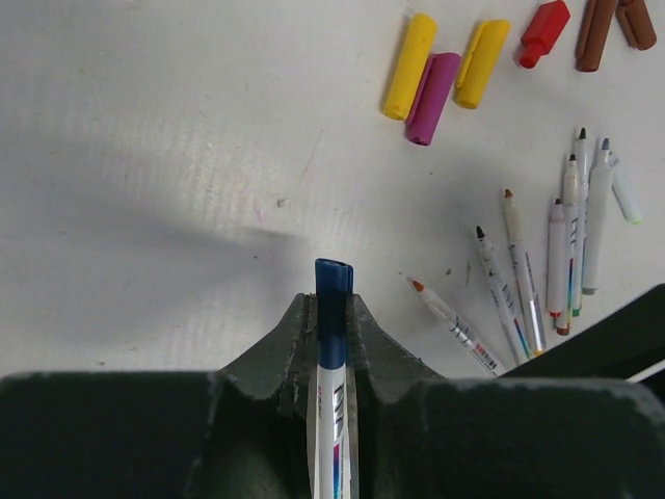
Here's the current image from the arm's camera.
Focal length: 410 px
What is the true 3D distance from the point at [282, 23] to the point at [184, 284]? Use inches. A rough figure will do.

Around 4 in.

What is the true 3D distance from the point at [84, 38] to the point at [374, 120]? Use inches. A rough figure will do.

Around 4 in.

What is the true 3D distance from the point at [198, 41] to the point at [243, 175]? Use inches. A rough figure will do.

Around 2 in.

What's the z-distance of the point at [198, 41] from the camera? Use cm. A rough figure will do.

Close to 14 cm.

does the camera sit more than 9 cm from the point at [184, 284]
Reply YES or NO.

YES.

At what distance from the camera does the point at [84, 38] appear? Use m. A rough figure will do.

Its depth is about 0.12 m.

